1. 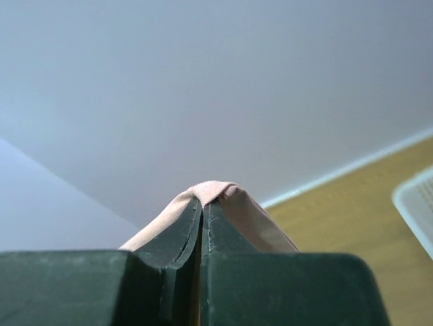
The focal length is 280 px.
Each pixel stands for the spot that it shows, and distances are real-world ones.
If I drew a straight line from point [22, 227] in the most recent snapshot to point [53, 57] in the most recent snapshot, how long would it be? Roughly 0.513 m in a straight line.
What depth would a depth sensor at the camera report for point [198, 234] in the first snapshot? 0.093 m from the camera.
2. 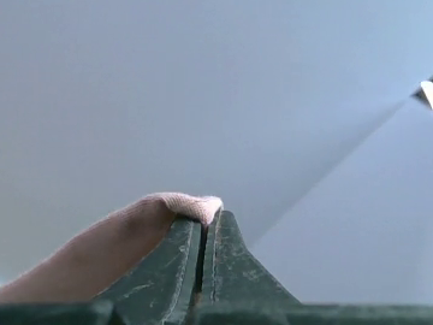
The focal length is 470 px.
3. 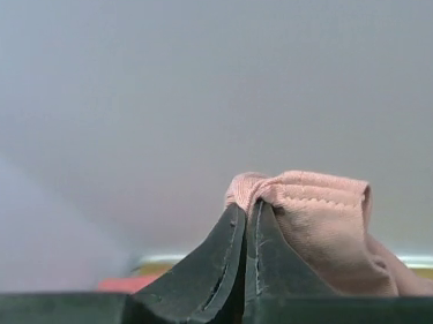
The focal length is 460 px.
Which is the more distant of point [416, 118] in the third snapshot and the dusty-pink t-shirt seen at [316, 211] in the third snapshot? Point [416, 118] in the third snapshot is the farther one.
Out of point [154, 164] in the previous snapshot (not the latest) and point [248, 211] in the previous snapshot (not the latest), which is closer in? Point [154, 164] in the previous snapshot (not the latest), by the look of it.
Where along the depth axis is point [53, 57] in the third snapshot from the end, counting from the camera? Around 0.673 m.
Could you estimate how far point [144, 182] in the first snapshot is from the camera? Point [144, 182] in the first snapshot sits about 0.953 m away.
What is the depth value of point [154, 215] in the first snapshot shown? Maybe 1.069 m.
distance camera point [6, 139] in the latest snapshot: About 0.898 m from the camera.
